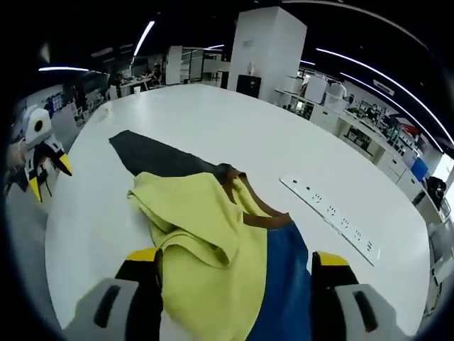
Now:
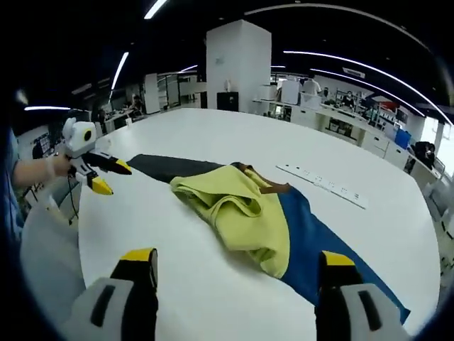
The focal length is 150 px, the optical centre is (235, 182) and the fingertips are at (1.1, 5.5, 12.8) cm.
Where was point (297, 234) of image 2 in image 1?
[274, 303]
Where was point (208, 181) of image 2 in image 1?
[168, 194]
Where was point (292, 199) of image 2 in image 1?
[286, 242]
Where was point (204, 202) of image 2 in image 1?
[157, 224]
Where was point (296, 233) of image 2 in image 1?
[275, 302]
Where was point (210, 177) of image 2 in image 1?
[173, 187]
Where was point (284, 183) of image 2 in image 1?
[284, 212]
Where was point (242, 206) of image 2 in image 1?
[203, 251]
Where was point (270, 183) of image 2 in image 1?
[263, 208]
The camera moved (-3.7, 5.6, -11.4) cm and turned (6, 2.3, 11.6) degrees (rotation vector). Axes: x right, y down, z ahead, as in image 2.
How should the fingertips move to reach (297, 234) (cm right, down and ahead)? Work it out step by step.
Same point in image 1: (274, 303)
Lens distortion: too large to triangulate
Depth ≈ 23.4 cm
Right of the camera ≈ 10.9 cm
Down from the camera ≈ 9.0 cm
From the fingertips = (right, down, depth) - fingertips = (10.9, 9.0, 23.4) - (1.1, 5.5, 12.8) = (9.8, 3.5, 10.6) cm
Between the fingers? no
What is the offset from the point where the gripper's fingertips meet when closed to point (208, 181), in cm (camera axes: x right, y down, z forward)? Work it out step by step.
Same point in image 1: (168, 194)
Lens distortion: small
Corrected for the turn = (168, 194) rotated by (-6, -2.3, -11.6) degrees = (165, 225)
Parallax in y = 225 - 181 = 44 px
Pixels from centre = 225 - 182 = 43 px
Depth = (focal length × move down - pixels from centre × move ahead) / parallax = (150 × 5.6 - 43 × (-11.4)) / 44 = (840 - (-490.2)) / 44 = 1330.2 / 44 = 30.2 cm
Right of the camera = (x - centre x) × depth / focal length = (208 - 235) × 30.2 / 150 = -5.4 cm
Down from the camera = (y - centre y) × depth / focal length = (181 - 182) × 30.2 / 150 = -0.2 cm
From the fingertips = (right, down, depth) - fingertips = (-5.4, -0.2, 30.2) - (1.1, 5.5, 12.8) = (-6.5, -5.7, 17.4) cm
Between the fingers? no
